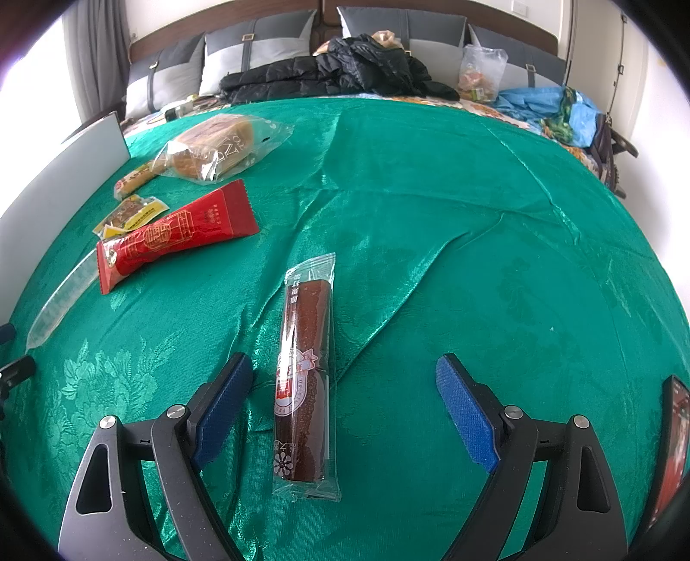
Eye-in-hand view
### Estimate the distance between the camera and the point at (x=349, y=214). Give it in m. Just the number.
0.182

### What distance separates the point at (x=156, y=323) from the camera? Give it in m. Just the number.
0.130

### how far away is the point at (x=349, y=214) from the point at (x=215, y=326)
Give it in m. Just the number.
0.114

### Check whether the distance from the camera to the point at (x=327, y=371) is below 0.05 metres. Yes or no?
No.

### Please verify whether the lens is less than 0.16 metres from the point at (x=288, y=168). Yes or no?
No.

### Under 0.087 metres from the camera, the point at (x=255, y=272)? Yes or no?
No.

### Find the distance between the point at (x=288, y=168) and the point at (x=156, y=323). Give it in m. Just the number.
0.174

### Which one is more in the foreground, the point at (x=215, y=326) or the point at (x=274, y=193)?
point at (x=215, y=326)

